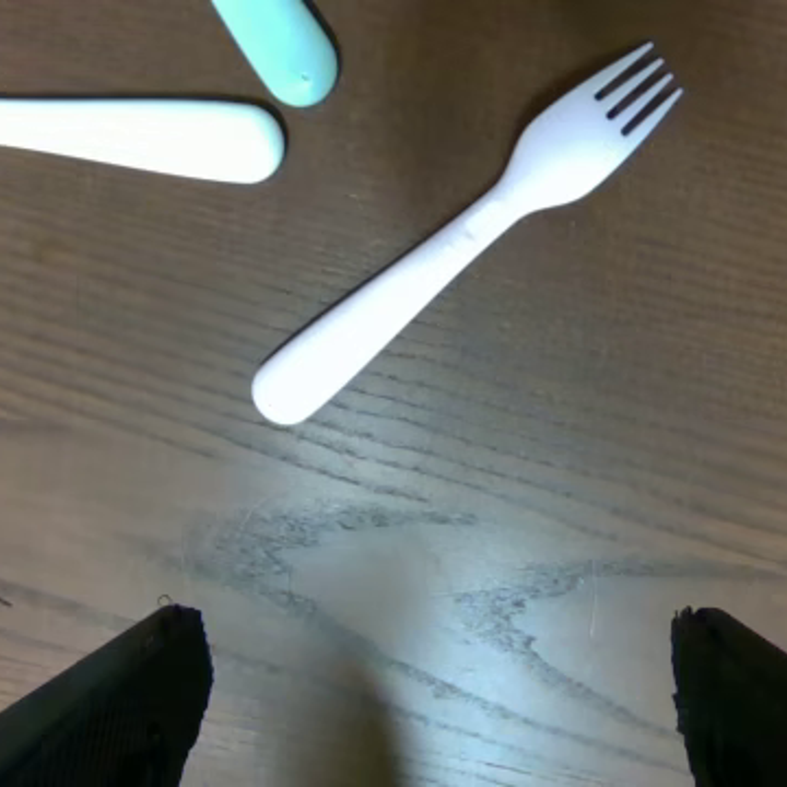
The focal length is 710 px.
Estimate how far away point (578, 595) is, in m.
0.248
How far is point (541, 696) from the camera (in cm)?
25.9
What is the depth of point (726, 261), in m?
0.216
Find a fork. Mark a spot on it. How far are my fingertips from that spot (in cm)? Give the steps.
Where the fingertips would meet: at (425, 646), depth ≈ 9.5 cm
Fork: at (460, 241), depth ≈ 21.6 cm
Ahead = object depth − fingertip depth = 21.6 − 9.5 = 12.1 cm
Right of the fingertips ≈ 0.9 cm
Down from the fingertips ≈ -8.0 cm
Distance = √(ahead² + right² + down²) = √(12.1² + 0.9² + (-8.0)²) = 14.5 cm
